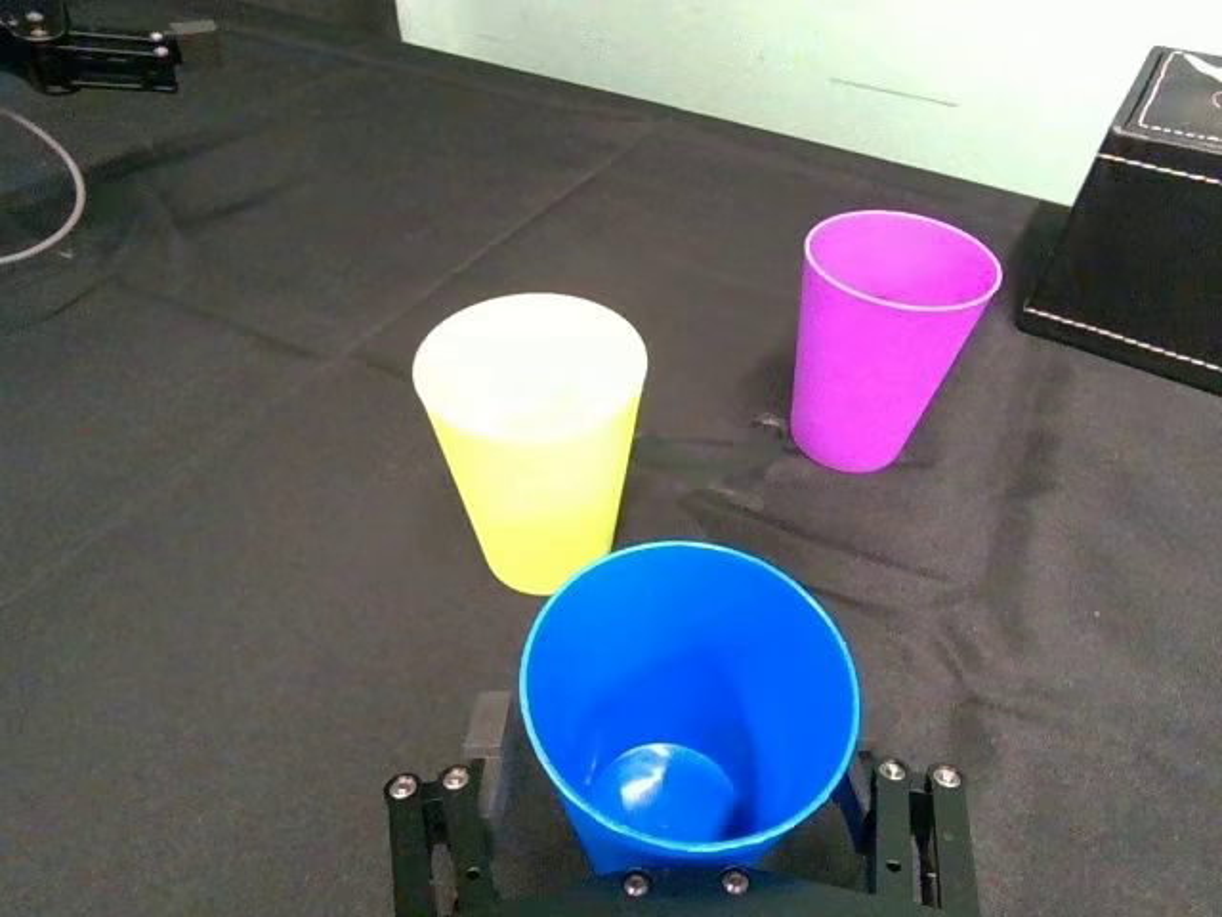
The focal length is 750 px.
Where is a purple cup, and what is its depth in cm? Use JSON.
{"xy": [888, 337], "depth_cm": 23.6}
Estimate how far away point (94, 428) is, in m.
0.30
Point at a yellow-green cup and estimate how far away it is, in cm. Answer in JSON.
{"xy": [535, 440], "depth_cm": 18.5}
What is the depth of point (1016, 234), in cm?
42.5
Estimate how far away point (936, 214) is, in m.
0.44
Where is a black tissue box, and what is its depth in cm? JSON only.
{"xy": [1148, 209], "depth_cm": 30.0}
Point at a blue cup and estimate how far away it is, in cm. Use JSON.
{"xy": [686, 707], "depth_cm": 18.7}
